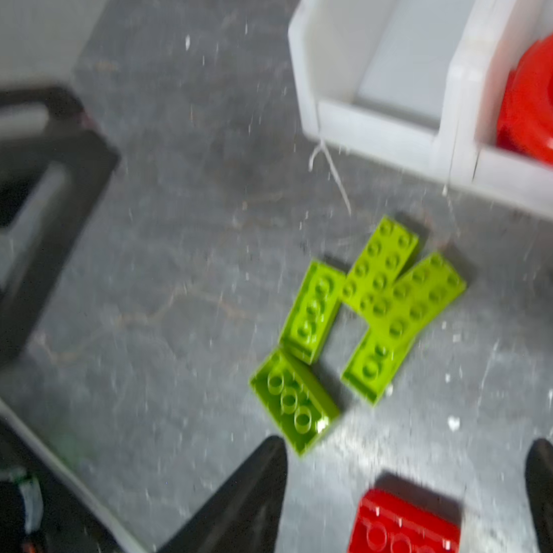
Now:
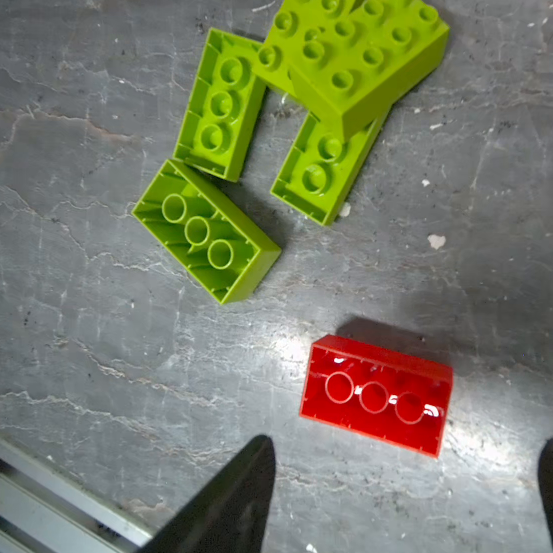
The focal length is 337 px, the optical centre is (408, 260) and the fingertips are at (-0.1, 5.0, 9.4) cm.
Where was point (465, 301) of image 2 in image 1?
[473, 474]
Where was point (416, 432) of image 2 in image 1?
out of view
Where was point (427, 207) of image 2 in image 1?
[448, 397]
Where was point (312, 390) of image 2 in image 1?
[357, 535]
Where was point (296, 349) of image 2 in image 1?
[345, 493]
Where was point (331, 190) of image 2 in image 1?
[380, 377]
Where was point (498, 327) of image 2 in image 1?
[497, 499]
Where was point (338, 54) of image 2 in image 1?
[394, 307]
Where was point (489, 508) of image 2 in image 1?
out of view
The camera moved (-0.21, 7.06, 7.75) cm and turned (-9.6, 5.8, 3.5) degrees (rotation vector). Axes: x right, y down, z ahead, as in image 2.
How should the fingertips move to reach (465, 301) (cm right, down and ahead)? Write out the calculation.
Match in image 1: (473, 474)
Lens distortion: small, but non-square pixels can throw off triangulation
Depth ≈ 16.2 cm
Right of the camera = (x − centre x) × depth ÷ focal length = (465 − 408) × 16.2 ÷ 337 = 2.7 cm
Down from the camera = (y − centre y) × depth ÷ focal length = (301 − 260) × 16.2 ÷ 337 = 2.0 cm
From the fingertips = (right, down, depth) − fingertips = (2.7, 2.0, 16.2) − (-0.1, 5.0, 9.4) = (2.8, -3.0, 6.8) cm
Between the fingers? no
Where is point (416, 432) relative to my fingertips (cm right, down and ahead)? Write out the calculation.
Match in image 1: out of view, so can't triangulate
Depth ≈ 14.4 cm
Right of the camera ≈ 0.4 cm
Down from the camera ≈ 6.9 cm
From the fingertips = (right, down, depth) − fingertips = (0.4, 6.9, 14.4) − (-0.1, 5.0, 9.4) = (0.5, 1.9, 5.0) cm
Between the fingers? no
